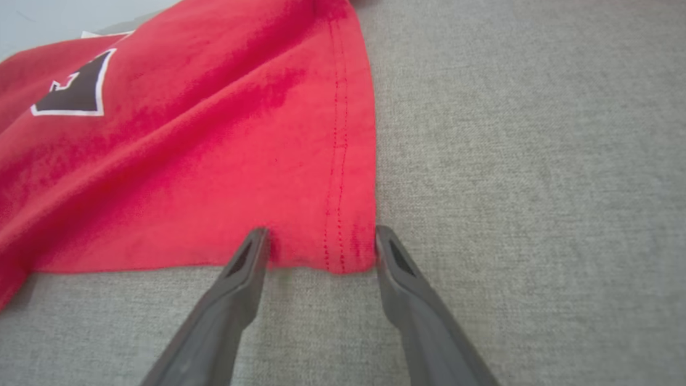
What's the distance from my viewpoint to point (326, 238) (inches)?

4.0 in.

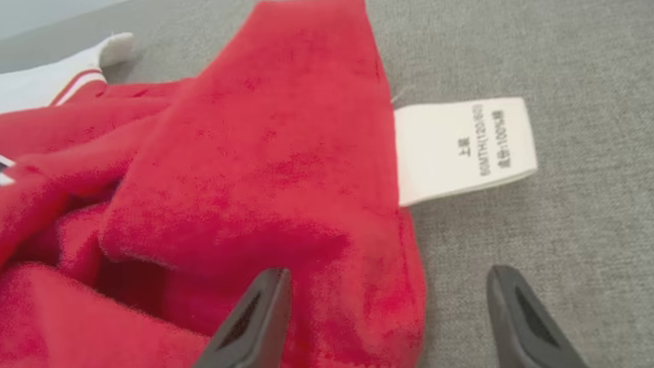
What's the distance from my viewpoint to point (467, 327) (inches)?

4.3 in.

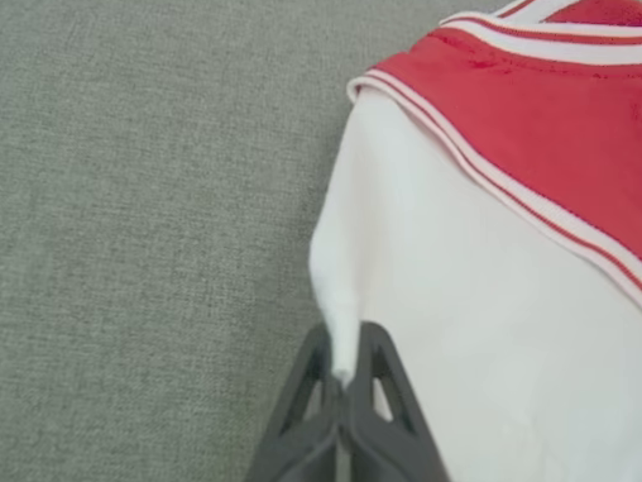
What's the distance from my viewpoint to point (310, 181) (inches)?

7.7 in.

